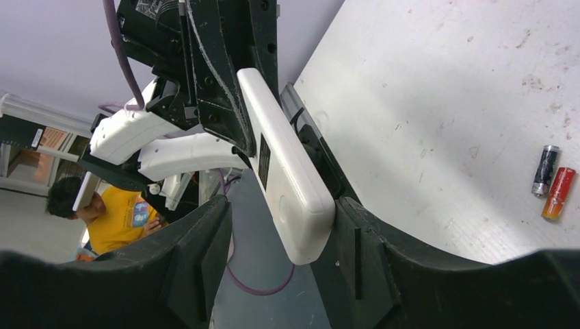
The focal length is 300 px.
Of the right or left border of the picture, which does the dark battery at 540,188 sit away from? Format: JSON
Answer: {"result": "left"}
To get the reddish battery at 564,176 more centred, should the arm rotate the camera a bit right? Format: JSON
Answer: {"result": "yes"}
